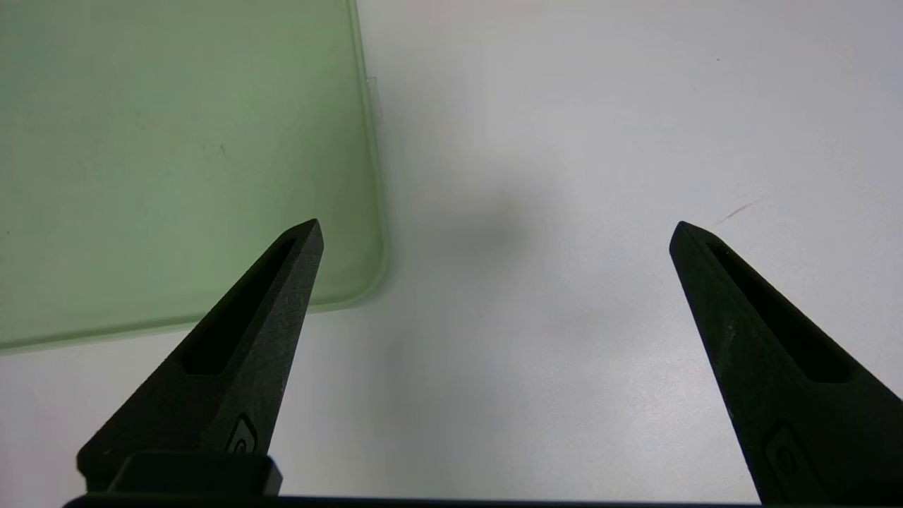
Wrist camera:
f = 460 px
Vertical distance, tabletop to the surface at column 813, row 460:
201 mm
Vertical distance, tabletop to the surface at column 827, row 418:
203 mm
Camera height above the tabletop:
276 mm
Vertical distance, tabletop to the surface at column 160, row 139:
0 mm
